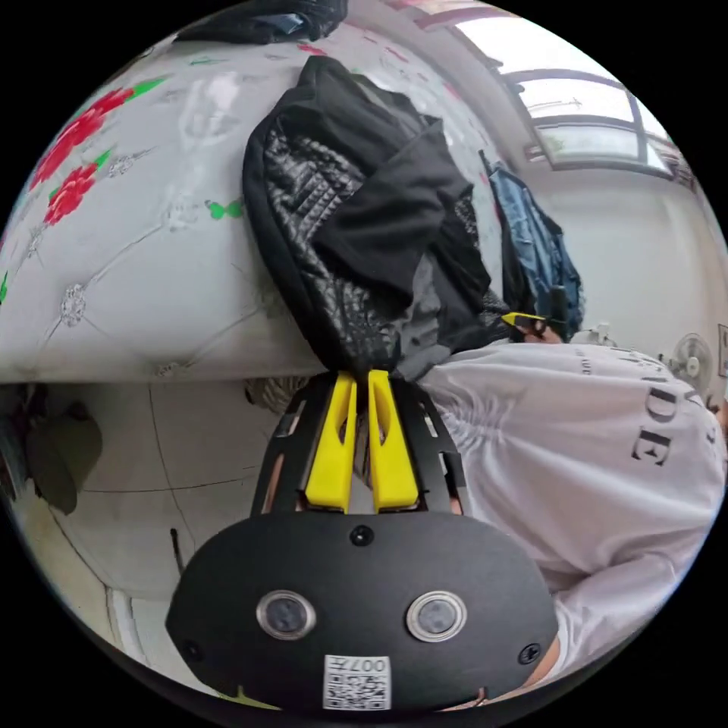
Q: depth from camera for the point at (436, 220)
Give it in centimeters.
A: 29 centimeters
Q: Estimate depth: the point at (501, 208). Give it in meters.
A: 0.64 meters
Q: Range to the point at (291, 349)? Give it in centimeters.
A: 20 centimeters
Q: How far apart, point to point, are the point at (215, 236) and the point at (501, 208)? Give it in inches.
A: 41 inches
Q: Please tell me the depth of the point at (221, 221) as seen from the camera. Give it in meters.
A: 0.14 meters
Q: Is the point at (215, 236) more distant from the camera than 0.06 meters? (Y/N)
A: Y
